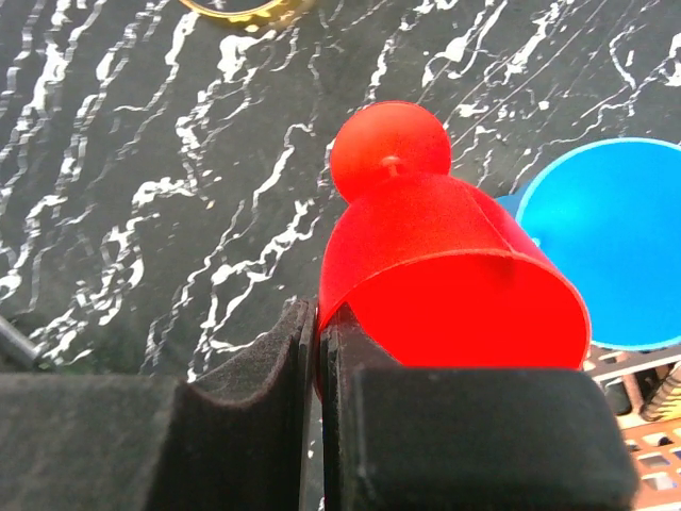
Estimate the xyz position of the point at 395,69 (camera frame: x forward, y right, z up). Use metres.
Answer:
(0.335, 0.043, 0.152)

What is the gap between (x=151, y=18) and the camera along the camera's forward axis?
1.232 feet

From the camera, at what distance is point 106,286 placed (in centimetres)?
40.4

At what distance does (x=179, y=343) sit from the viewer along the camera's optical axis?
15.41 inches

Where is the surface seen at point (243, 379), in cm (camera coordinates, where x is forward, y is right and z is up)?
(7.5, -1.8, -2.1)

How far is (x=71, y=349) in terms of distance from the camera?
0.418 meters

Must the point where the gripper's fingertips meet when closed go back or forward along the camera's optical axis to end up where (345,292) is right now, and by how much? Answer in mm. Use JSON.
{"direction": "back", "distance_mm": 37}

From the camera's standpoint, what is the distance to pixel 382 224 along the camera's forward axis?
12.8 centimetres

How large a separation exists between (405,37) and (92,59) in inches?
11.55

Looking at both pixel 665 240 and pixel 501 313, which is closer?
pixel 501 313

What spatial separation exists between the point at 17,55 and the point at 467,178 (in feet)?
1.466

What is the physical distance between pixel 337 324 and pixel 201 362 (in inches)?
12.30

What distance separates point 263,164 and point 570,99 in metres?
0.248

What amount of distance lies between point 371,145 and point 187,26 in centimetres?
24.5

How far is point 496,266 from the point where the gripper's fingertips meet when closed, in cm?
7.0

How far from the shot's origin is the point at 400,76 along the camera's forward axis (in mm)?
334

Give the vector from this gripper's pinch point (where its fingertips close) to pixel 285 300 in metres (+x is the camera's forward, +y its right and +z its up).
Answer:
(0.217, -0.040, -0.019)

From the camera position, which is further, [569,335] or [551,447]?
[569,335]

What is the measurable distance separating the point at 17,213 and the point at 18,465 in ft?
1.646

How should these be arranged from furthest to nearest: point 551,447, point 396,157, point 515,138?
point 515,138
point 396,157
point 551,447

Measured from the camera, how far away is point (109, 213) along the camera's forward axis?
39.8cm

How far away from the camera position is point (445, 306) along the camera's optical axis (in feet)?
0.553

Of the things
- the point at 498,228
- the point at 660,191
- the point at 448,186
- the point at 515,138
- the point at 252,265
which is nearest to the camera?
the point at 498,228

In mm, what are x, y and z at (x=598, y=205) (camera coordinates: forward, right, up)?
(198, 123, 26)

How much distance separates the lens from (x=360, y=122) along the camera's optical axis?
243 mm

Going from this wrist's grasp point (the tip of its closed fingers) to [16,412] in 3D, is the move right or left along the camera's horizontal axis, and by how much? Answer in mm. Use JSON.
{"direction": "left", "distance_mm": 16}

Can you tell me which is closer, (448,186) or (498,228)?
(498,228)
